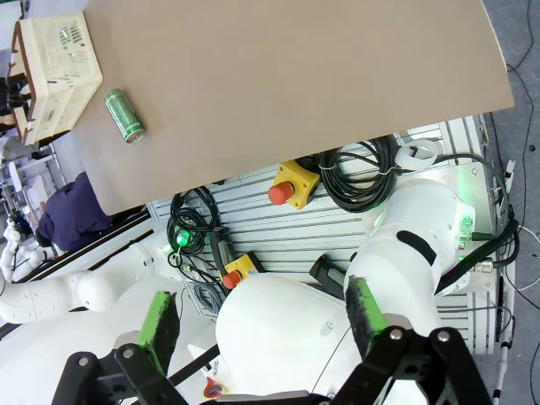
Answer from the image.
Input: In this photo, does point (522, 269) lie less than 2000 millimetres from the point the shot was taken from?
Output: Yes
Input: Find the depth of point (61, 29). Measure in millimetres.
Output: It's roughly 641 millimetres from the lens.
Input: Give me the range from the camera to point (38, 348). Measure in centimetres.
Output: 112.8 centimetres or so.
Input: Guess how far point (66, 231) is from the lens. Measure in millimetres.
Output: Estimated at 2443 millimetres.
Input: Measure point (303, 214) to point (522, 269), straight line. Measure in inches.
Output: ~45.4 inches
